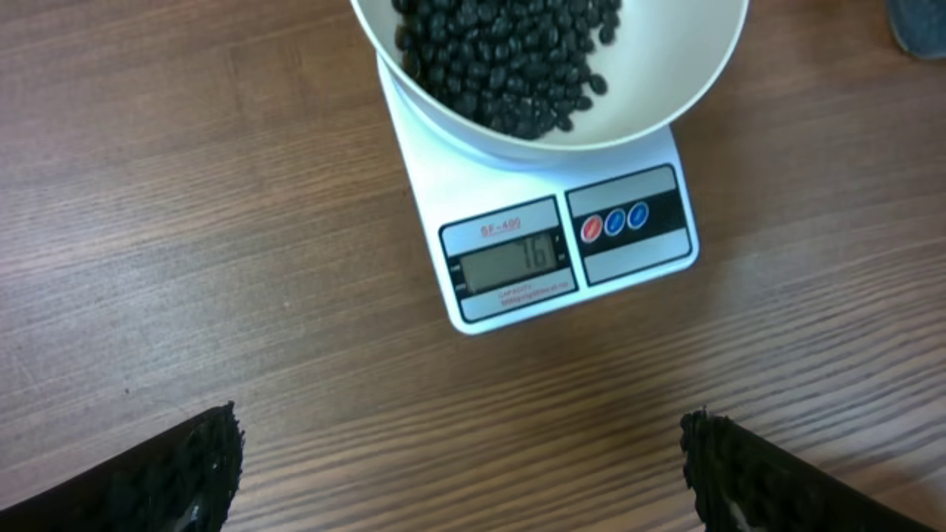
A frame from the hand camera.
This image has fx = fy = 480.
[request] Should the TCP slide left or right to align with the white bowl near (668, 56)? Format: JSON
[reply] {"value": "right"}
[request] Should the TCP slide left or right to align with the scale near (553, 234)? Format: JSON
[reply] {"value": "right"}
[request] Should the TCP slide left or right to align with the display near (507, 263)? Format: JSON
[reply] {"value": "right"}
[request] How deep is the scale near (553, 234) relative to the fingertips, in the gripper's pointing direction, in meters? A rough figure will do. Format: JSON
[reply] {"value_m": 0.18}
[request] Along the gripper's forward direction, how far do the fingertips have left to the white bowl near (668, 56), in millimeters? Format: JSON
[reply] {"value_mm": 179}
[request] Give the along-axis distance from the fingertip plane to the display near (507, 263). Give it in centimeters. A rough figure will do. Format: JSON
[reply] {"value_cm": 17}
